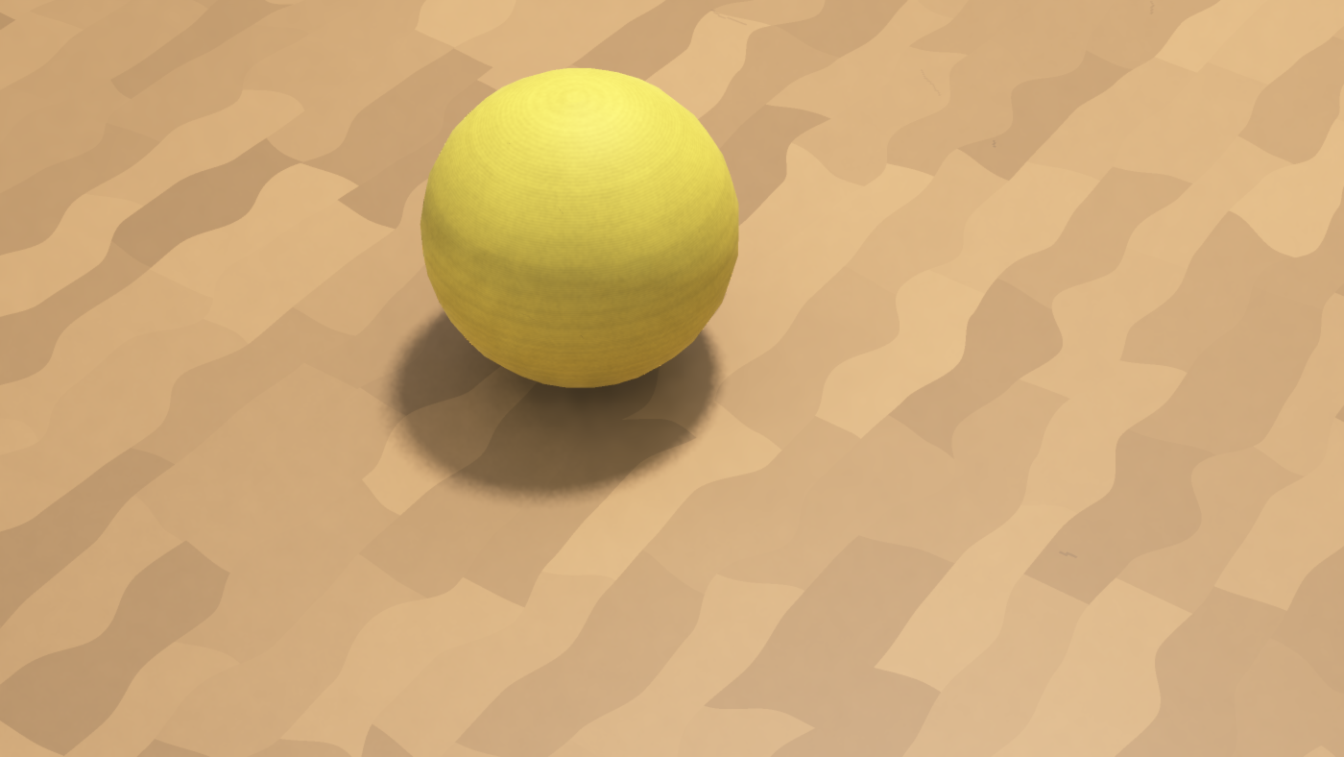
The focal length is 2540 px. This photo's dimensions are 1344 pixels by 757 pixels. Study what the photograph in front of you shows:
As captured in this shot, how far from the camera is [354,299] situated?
48.3cm

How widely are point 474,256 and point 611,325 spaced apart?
0.026m

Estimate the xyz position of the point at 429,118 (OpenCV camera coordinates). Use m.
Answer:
(-0.050, -0.054, 0.526)

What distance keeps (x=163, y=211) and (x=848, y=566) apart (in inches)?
6.45

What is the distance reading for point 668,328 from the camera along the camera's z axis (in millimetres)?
437

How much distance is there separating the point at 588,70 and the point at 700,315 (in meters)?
0.047

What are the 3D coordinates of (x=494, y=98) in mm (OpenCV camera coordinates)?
(-31, -49, 442)

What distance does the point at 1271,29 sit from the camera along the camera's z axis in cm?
54.7

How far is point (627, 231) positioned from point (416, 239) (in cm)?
8.2

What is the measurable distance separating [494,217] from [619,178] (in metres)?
0.022

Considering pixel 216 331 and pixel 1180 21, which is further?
pixel 1180 21

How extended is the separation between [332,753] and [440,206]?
97mm

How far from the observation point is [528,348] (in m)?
0.436

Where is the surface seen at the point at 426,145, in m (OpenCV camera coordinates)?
(-0.050, -0.048, 0.519)

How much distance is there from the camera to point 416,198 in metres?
0.506

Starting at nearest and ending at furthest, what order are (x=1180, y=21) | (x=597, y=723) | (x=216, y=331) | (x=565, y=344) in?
(x=597, y=723), (x=565, y=344), (x=216, y=331), (x=1180, y=21)

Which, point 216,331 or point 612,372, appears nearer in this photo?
point 612,372

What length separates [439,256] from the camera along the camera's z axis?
1.439ft

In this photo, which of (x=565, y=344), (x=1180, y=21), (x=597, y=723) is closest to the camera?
(x=597, y=723)

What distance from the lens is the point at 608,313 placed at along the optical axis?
0.430m

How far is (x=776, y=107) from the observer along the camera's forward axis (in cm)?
52.8

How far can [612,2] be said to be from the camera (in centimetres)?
55.8

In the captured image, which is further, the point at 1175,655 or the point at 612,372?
the point at 612,372
